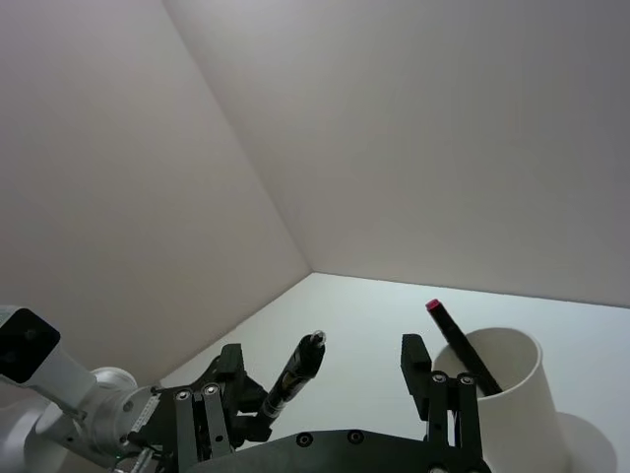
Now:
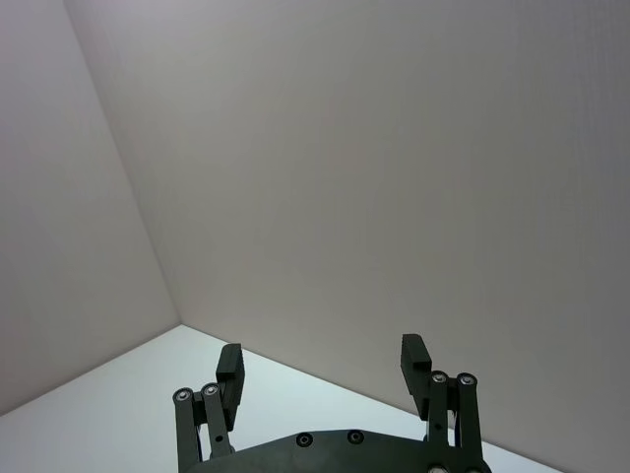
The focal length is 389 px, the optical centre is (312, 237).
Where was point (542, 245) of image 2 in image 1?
[589, 131]
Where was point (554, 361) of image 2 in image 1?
[619, 220]
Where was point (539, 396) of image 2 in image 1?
[614, 252]
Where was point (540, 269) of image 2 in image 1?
[592, 150]
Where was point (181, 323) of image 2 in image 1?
[312, 271]
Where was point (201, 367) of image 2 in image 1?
[338, 295]
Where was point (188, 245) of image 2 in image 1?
[309, 205]
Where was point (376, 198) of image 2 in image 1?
[454, 128]
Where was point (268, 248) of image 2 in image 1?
[375, 190]
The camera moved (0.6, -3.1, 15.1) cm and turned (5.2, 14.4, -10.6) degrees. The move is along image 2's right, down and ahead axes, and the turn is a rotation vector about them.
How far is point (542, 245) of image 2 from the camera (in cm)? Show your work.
Match in image 1: (589, 131)
Lens distortion: small
Without the rotation = (589, 131) rotated by (-5.2, -14.4, 10.6) degrees = (469, 216)
Shift in x = 469 - 542 = -73 px
Pixels from centre = 469 - 312 = 157 px
Depth = (focal length · move right - pixels from centre · move ahead) / shift = (389 · 0.6 - 157 · 15.1) / (-73) = (233.4 - 2370.7) / (-73) = -2137.3 / (-73) = 29.3 cm
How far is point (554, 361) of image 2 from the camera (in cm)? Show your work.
Match in image 1: (619, 220)
Lens distortion: small
Without the rotation = (619, 220) rotated by (-5.2, -14.4, 10.6) degrees = (481, 296)
Shift in x = 481 - 554 = -73 px
Pixels from centre = 481 - 312 = 169 px
Depth = (focal length · move right - pixels from centre · move ahead) / shift = (389 · 0.6 - 169 · 15.1) / (-73) = (233.4 - 2551.9) / (-73) = -2318.5 / (-73) = 31.8 cm
